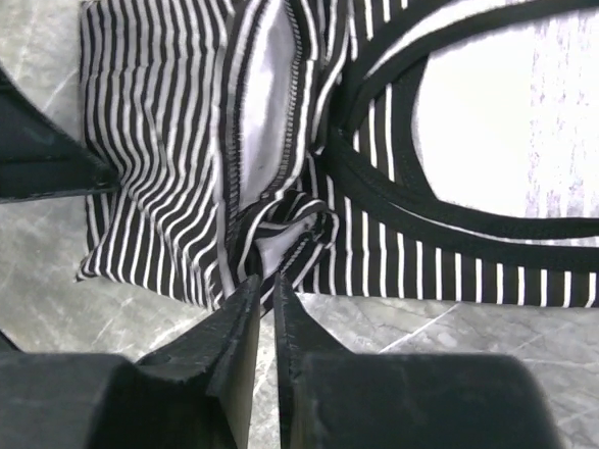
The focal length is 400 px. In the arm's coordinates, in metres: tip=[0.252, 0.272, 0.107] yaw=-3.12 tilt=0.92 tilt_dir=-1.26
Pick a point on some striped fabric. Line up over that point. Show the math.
Striped fabric: pixel (244, 135)
Where the gripper would land: (328, 266)
Offset right in the picture ≈ -0.032 m
Offset up in the picture ≈ 0.069 m
Picture right, in the arm's axes = (cos(yaw), sin(yaw)) = (cos(-3.12), sin(-3.12)) = (-1.000, -0.022)
Picture up, in the arm's axes = (-sin(yaw), cos(yaw)) = (0.022, -1.000)
Move = offset right × picture right + offset up × picture up = -0.032 × (-1.000, -0.022) + 0.069 × (0.022, -1.000) = (0.034, -0.068) m
Goal = tip + move = (0.252, 0.272) + (0.034, -0.068) = (0.286, 0.204) m
Length of the move = √(0.034² + (-0.068)²) = 0.076 m
Lined up before moving (within 0.02 m)? 0.076 ≥ 0.02, so no
